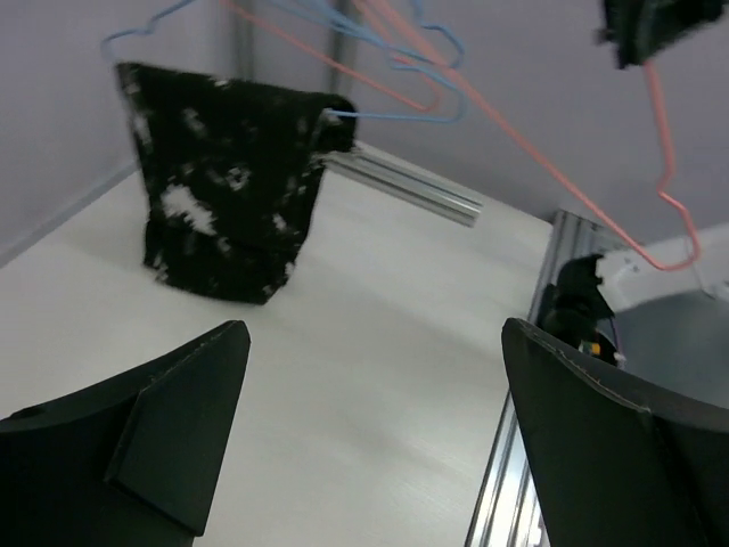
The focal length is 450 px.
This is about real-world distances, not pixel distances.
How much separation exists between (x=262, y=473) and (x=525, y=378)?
46.1cm

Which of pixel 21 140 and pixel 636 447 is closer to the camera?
pixel 636 447

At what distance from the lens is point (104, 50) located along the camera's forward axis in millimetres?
653

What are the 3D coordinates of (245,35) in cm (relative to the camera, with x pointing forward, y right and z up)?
(90.9, -25.7, 49.1)

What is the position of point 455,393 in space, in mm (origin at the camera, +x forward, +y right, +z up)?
(610, 116, -164)

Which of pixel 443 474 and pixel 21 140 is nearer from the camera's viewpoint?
pixel 443 474

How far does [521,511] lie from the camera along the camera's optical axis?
0.527 m

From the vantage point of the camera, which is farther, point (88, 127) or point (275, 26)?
point (275, 26)

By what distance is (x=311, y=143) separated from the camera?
0.467 m

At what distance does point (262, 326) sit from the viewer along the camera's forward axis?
2.045 feet

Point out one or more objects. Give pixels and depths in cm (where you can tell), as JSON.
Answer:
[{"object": "table", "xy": [375, 375], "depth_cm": 60.7}, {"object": "blue hanger", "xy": [395, 116]}]

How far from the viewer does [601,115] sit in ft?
2.412

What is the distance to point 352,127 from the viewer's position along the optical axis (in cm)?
50.5

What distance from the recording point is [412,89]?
2.781 ft

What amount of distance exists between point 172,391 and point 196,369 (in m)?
0.012

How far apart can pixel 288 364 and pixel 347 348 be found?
85mm

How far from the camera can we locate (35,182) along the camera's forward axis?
637 mm

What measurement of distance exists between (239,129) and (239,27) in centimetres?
56.2
